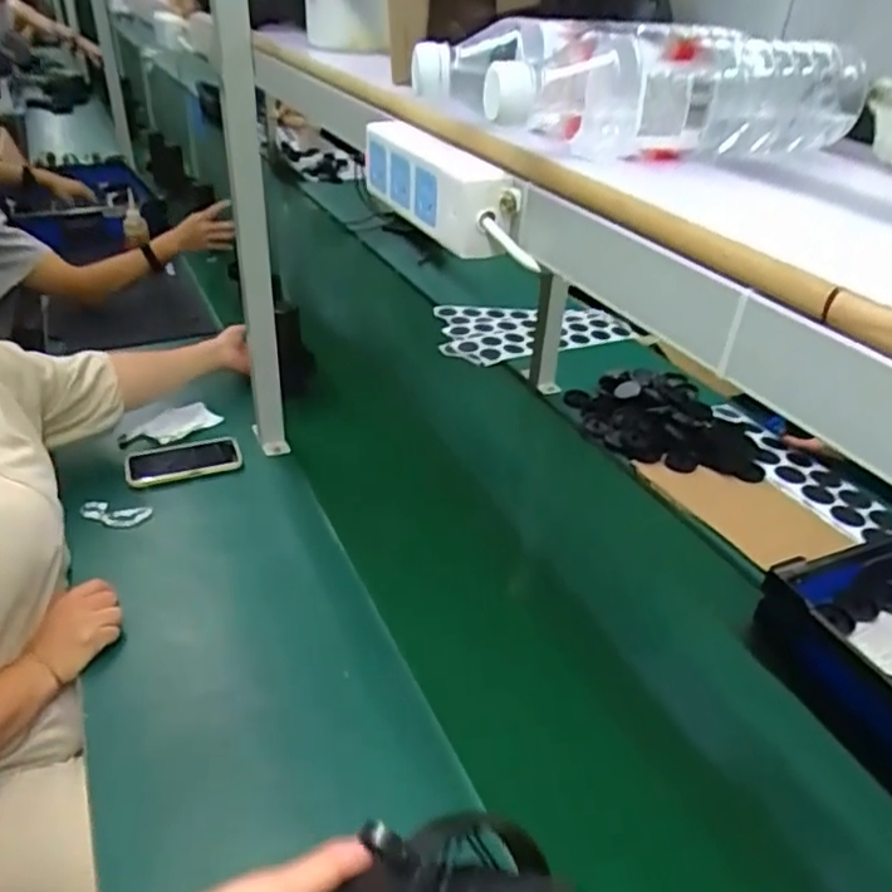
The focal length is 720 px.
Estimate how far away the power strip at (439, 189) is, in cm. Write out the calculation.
Edges: (365, 156), (510, 229)
Actual span ≈ 11.3 cm
Span in the image = √((510 - 365)² + (229 - 156)²) = 162 px
Depth = focal length × actual span / span in the image = 720 × 11.3 / 162 = 50.2 cm
